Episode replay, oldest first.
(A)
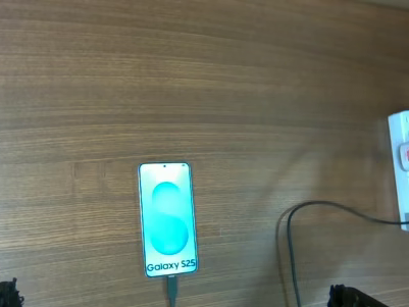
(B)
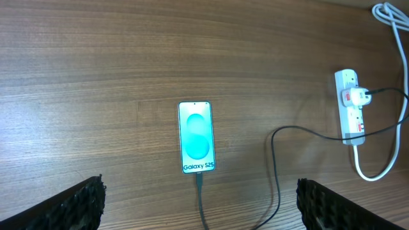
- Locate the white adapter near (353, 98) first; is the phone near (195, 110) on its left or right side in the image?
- left
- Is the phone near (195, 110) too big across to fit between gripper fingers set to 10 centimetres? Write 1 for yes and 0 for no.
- 0
